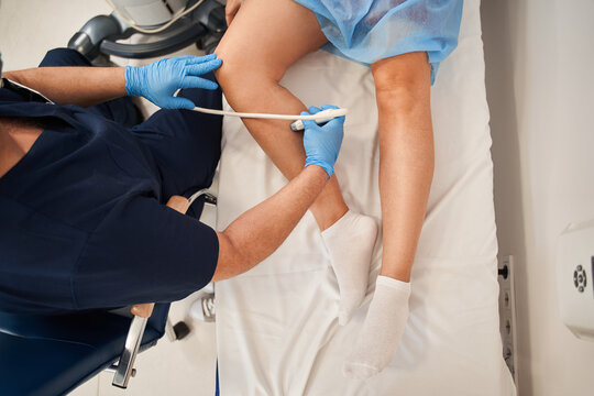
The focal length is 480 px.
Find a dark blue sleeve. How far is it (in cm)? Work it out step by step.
Position in the image: (144, 256)
Endpoints: (73, 277), (216, 237)
Size in pixels = sqrt((216 - 73)**2 + (277 - 237)**2) = 148 px
Actual size ~ 22.8 cm
Depth = focal length * actual size / size in pixels = 480 * 22.8 / 148 = 73.9 cm
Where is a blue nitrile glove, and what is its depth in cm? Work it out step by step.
Position in the image: (171, 79)
Endpoints: (125, 88), (220, 65)
Size in pixels = sqrt((220 - 125)**2 + (88 - 65)**2) = 98 px
Actual size ~ 19.8 cm
Depth = focal length * actual size / size in pixels = 480 * 19.8 / 98 = 97.0 cm
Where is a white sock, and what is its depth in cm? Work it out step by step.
Position in the image: (351, 259)
Endpoints: (343, 325), (352, 212)
Size in pixels = sqrt((352 - 343)**2 + (325 - 212)**2) = 113 px
Actual size ~ 22.6 cm
Depth = focal length * actual size / size in pixels = 480 * 22.6 / 113 = 96.0 cm
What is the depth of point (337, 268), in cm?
95.8
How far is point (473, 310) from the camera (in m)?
0.93
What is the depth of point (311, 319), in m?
0.97
